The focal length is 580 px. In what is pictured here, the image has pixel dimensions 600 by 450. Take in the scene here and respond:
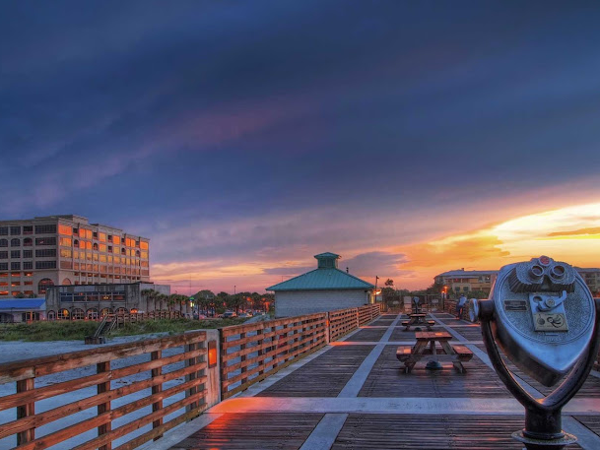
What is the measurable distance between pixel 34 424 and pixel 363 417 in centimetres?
398

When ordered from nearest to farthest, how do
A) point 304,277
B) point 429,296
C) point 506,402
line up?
point 506,402
point 304,277
point 429,296

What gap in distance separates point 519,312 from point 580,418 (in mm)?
2866

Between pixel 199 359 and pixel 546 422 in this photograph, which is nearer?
pixel 546 422

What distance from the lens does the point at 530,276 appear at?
482 cm

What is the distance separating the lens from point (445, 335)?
453 inches

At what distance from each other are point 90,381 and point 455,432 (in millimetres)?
3801

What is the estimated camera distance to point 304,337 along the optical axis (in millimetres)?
14696

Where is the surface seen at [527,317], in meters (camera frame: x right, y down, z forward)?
(1.89, 0.77, 4.74)

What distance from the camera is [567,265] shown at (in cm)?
490

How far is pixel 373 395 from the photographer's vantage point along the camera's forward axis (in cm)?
857

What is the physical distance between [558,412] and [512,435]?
428 mm

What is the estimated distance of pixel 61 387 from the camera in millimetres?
4629

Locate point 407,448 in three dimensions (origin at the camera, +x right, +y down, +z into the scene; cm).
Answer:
(105, 218, 562)

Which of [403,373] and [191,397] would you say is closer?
[191,397]

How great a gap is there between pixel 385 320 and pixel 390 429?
100.0ft

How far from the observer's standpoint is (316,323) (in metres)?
16.1

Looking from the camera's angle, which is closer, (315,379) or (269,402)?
(269,402)

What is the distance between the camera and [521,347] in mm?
4650

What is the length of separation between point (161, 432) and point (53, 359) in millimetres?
2028

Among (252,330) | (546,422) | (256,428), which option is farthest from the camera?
(252,330)

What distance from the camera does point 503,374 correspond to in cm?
488

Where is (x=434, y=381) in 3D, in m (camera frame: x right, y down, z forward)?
(2.33, 2.71, 9.93)
